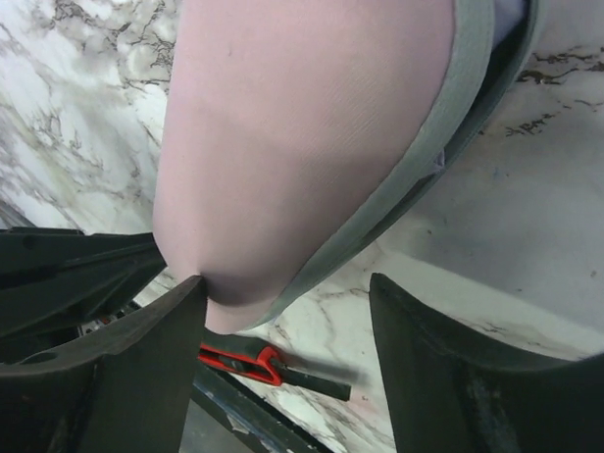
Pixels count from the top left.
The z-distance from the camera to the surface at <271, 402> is 34.5 centimeters.
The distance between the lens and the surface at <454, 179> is 13.1 centimeters.
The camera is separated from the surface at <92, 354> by 7.5 centimeters.
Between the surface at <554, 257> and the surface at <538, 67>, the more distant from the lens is the surface at <554, 257>.
